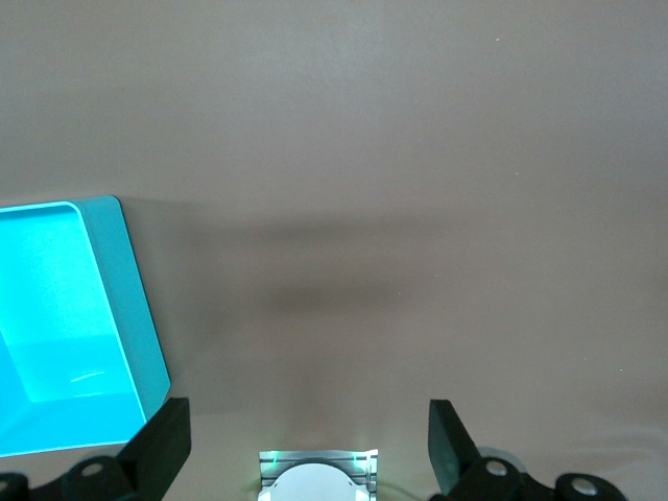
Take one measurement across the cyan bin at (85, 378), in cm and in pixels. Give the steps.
Physical span ≈ 33.2 cm
Opposite edges: (60, 202), (88, 446)
Span in pixels = √((88 - 60)² + (446 - 202)²) = 246 px
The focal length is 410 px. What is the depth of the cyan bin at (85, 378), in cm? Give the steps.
Distance = focal length · physical span / span in pixels = 410 · 33.2 / 246 = 55.3 cm
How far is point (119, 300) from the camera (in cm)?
49.8
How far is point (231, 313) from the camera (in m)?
0.589
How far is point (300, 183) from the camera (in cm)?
53.3
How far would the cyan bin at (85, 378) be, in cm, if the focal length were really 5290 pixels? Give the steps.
Distance = focal length · physical span / span in pixels = 5290 · 33.2 / 246 = 713.9 cm
